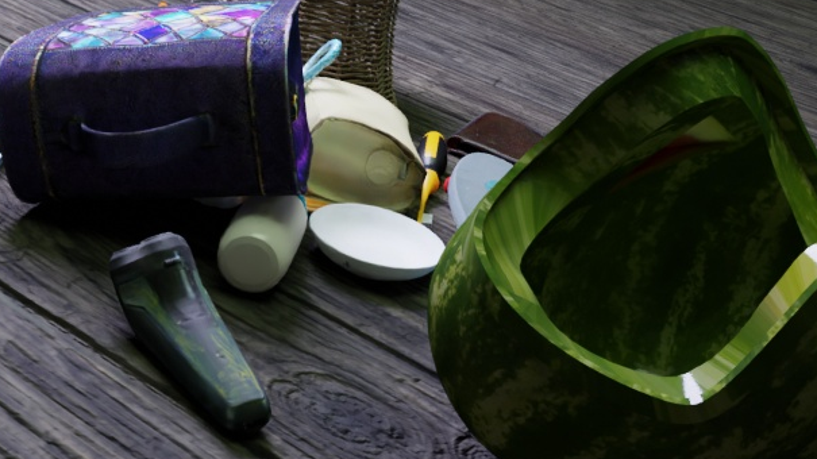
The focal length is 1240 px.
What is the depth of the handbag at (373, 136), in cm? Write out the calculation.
Edges: (365, 87), (366, 204)
Real span across the line of sight ≈ 9.9 cm
Span in pixels = √((366 − 365)² + (204 − 87)²) = 117 px
Distance from the camera = focal length × real span / span in pixels = 1240 × 9.9 / 117 = 104.9 cm
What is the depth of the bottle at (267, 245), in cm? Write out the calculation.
Edges: (262, 196), (262, 293)
Real span across the line of sight ≈ 7.0 cm
Span in pixels = 293 − 196 = 97 px
Distance from the camera = focal length × real span / span in pixels = 1240 × 7.0 / 97 = 89.5 cm
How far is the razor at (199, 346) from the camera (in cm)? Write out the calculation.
Edges: (139, 242), (240, 436)
Real span across the line of sight ≈ 12.8 cm
Span in pixels = √((240 − 139)² + (436 − 242)²) = 219 px
Distance from the camera = focal length × real span / span in pixels = 1240 × 12.8 / 219 = 72.5 cm
